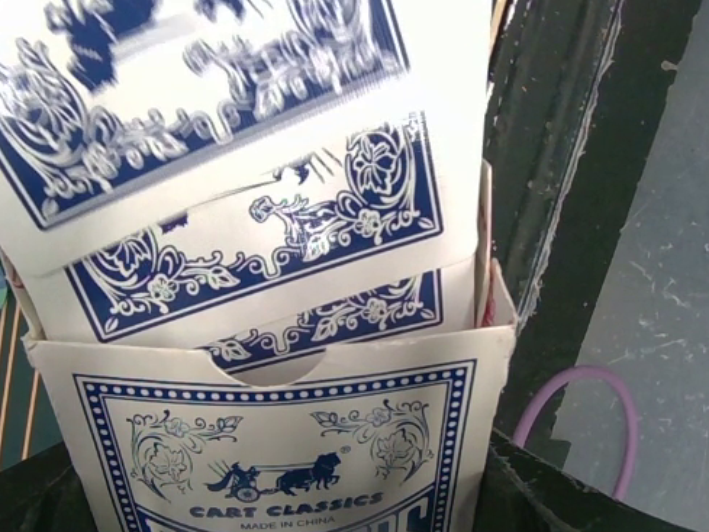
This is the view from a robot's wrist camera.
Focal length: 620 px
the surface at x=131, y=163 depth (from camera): 8 cm
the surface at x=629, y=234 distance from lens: 39 cm
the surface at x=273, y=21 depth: 7 cm
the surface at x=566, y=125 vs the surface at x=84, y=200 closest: the surface at x=84, y=200
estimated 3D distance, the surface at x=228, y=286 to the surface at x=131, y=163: 2 cm
